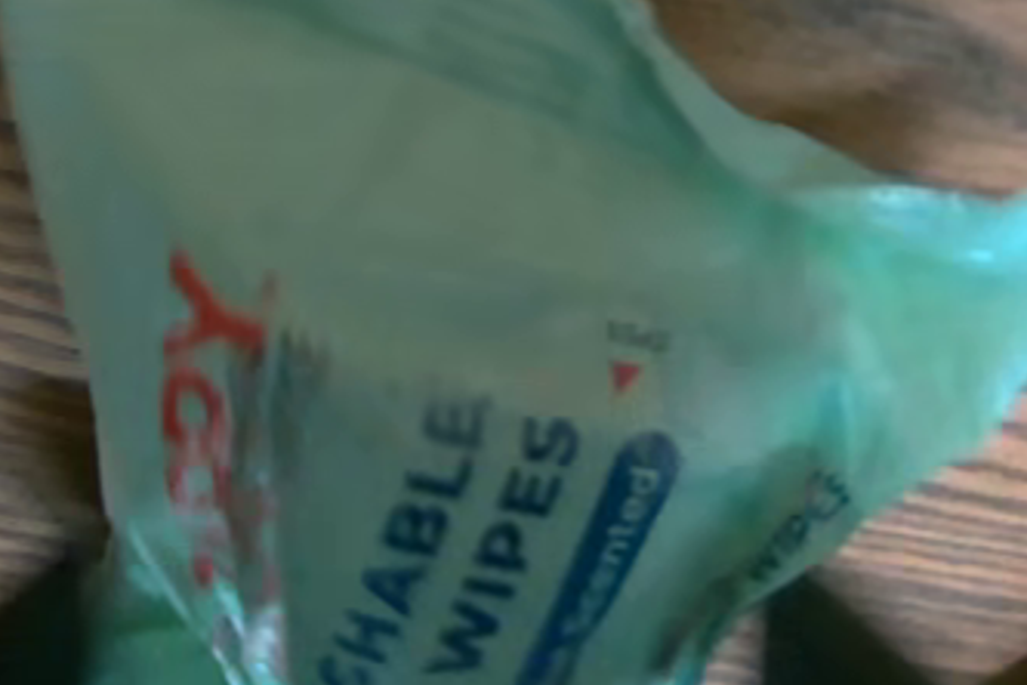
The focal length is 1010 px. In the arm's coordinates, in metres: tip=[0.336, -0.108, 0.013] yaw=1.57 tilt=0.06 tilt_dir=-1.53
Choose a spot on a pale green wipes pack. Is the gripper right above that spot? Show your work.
Pale green wipes pack: pixel (538, 340)
Where the gripper would land: (403, 589)
Error right in the image ≈ 0.010 m
Error up in the image ≈ 0.036 m
Image right, in the arm's axes = (cos(yaw), sin(yaw)) = (cos(1.57), sin(1.57)) = (0.001, 1.000)
Image up, in the arm's axes = (-sin(yaw), cos(yaw)) = (-1.000, 0.001)
Move = error right × image right + error up × image up = 0.010 × (0.001, 1.000) + 0.036 × (-1.000, 0.001) = (-0.036, 0.010) m
Target = tip + move = (0.336, -0.108) + (-0.036, 0.010) = (0.300, -0.098) m
Distance to move = √((-0.036)² + 0.010²) = 0.037 m
Lined up (within 0.02 m)? 0.037 ≥ 0.02, so no
